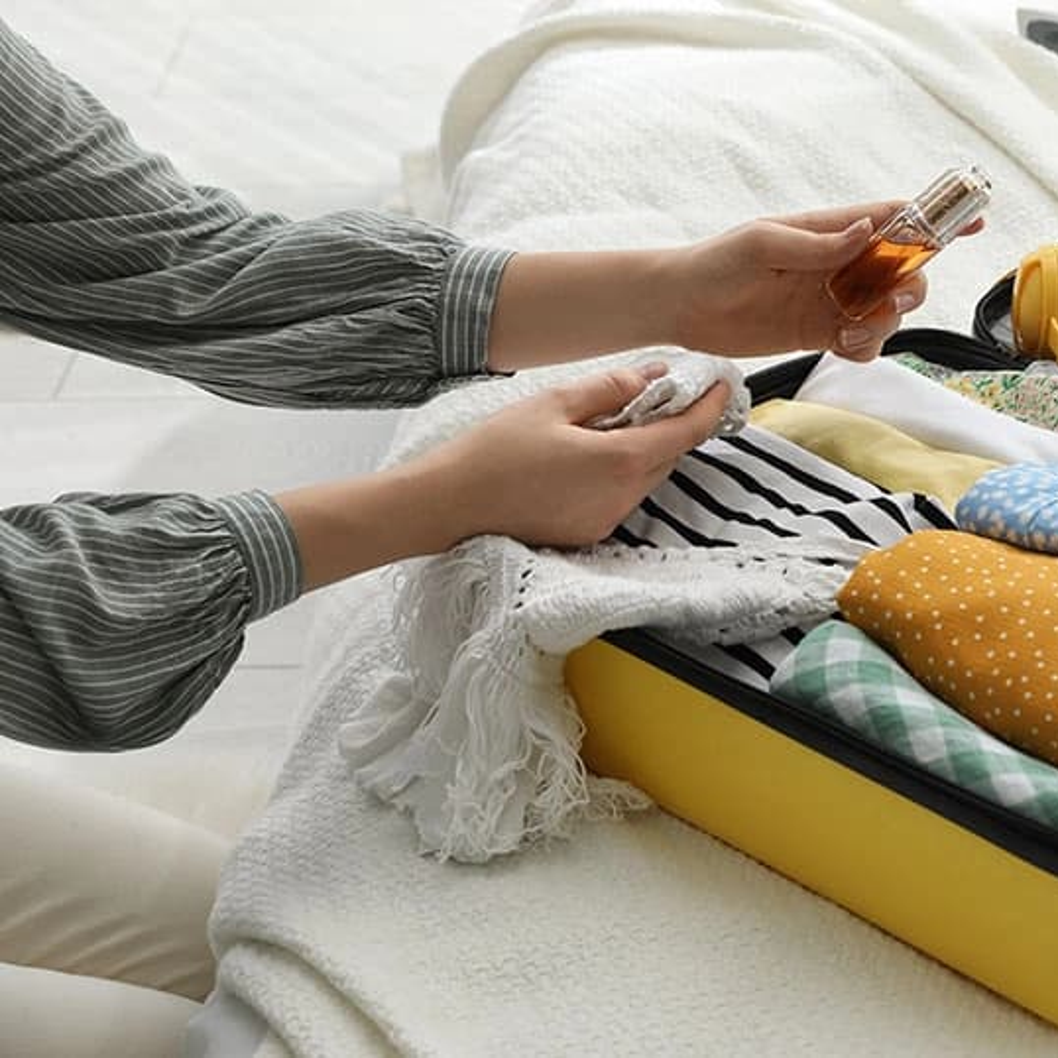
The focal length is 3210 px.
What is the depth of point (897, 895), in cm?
154.3
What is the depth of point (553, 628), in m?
1.582
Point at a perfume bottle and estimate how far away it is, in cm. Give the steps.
Position in the image: (909, 240)
Edge pixels: (838, 305), (982, 174)
Size in the image = sqrt((982 - 838)**2 + (305 - 174)**2) = 195 px
Physical size ~ 10.4 cm
Distance = focal length * physical size / size in the image = 3210 * 10.4 / 195 = 171.2 cm
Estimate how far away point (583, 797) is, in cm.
163.5
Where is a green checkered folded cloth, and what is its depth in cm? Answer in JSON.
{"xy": [952, 740], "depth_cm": 151.3}
